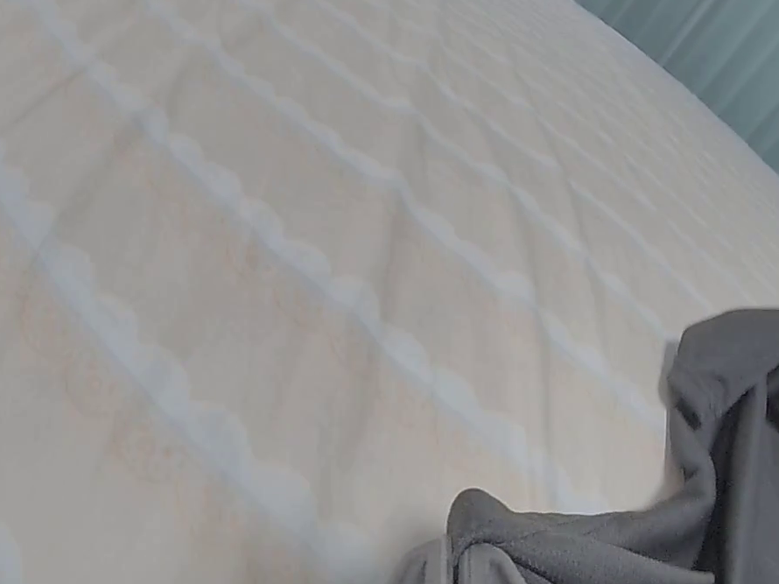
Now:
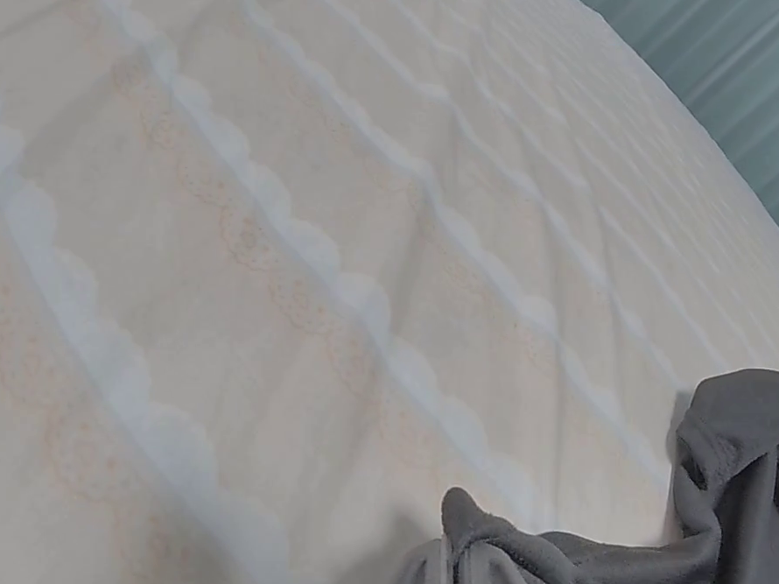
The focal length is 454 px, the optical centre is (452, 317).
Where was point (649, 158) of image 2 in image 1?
[622, 125]
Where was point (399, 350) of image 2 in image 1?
[391, 334]
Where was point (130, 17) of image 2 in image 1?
[118, 88]
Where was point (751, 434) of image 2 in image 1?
[735, 369]
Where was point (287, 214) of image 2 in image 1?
[281, 235]
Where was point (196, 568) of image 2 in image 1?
[243, 525]
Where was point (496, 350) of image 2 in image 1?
[479, 323]
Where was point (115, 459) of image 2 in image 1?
[170, 448]
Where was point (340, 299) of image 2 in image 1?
[335, 299]
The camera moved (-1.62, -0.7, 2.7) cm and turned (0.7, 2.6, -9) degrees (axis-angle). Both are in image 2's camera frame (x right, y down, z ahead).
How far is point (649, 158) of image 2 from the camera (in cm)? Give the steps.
In image 1: (622, 125)
Lens distortion: too large to triangulate
Estimated depth ~ 49.0 cm
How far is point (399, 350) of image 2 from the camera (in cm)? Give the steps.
In image 1: (391, 334)
Lens distortion: small
Without the rotation = (391, 334) rotated by (-0.7, -2.6, 9) degrees = (368, 328)
Shift in x = 368 - 399 = -31 px
Pixels from centre = 368 - 452 = -84 px
Depth = (focal length * move right - pixels from centre * move ahead) / shift = (454 * (-1.62) - (-84) * 2.7) / (-31) = (-735.48 - (-226.8)) / (-31) = -508.68 / (-31) = 16.4 cm
